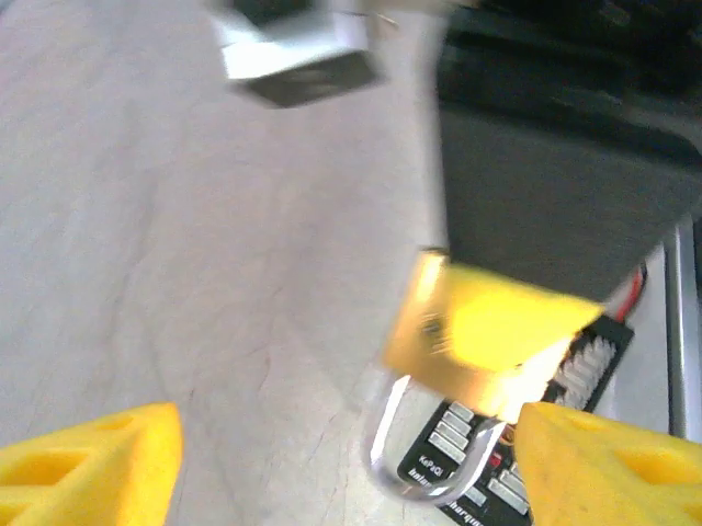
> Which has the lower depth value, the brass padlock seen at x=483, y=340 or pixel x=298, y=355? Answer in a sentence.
Between the brass padlock seen at x=483, y=340 and pixel x=298, y=355, the one that comes first in depth is the brass padlock seen at x=483, y=340.
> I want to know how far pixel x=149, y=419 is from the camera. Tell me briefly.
The camera sees pixel x=149, y=419 at a depth of 8.1 centimetres.
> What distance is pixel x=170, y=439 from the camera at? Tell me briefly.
The depth at pixel x=170, y=439 is 8.8 centimetres.
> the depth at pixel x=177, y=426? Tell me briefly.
Along the camera's viewing axis, pixel x=177, y=426 is 9.3 centimetres out.
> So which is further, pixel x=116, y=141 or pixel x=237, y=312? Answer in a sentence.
Looking at pixel x=116, y=141 and pixel x=237, y=312, the one further back is pixel x=116, y=141.
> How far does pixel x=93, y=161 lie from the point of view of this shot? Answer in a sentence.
From where the picture was taken, pixel x=93, y=161 is about 38.7 centimetres away.
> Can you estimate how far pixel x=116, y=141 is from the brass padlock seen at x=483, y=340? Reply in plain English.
Straight-line distance, the brass padlock seen at x=483, y=340 to pixel x=116, y=141: 39.8 centimetres.
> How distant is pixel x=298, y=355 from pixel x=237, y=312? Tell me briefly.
Going straight from pixel x=237, y=312 to pixel x=298, y=355 covers 5.6 centimetres.
